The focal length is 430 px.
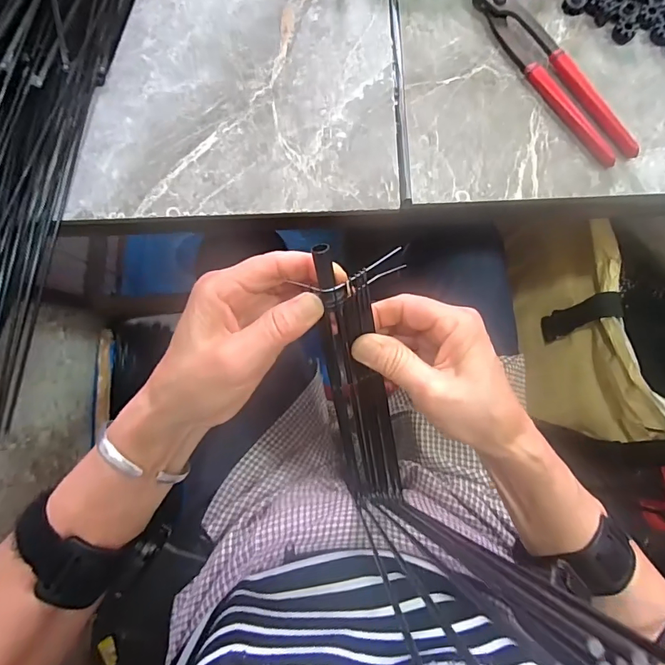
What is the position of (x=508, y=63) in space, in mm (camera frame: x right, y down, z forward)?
(158, -241, 347)

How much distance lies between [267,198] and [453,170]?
0.160 m

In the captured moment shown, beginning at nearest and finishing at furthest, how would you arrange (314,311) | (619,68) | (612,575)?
1. (314,311)
2. (612,575)
3. (619,68)

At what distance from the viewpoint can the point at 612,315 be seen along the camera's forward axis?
19.36 inches

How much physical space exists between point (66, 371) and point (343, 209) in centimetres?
84.1

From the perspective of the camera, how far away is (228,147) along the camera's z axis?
35.8cm

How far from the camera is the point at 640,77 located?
33.4cm

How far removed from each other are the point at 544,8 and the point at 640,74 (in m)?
0.104

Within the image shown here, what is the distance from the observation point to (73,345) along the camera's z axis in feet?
3.187

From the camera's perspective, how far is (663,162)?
32.7 cm

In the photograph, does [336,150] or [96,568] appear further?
[336,150]

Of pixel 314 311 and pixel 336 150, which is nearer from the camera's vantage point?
pixel 314 311

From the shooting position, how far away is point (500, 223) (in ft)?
2.061

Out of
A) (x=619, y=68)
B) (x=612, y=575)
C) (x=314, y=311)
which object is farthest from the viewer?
(x=619, y=68)

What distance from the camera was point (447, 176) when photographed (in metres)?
0.343

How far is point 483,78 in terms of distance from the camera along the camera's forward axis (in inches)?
13.67

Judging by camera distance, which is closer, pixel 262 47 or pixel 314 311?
pixel 314 311

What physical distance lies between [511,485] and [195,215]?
1.028 ft

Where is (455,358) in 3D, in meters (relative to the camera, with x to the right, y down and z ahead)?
(0.076, 0.015, 0.259)

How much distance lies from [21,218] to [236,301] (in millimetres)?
234

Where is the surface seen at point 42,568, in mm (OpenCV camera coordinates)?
(-160, 130, 265)

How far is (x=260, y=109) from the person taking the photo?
36.0 cm

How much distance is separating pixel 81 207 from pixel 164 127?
9.7 centimetres
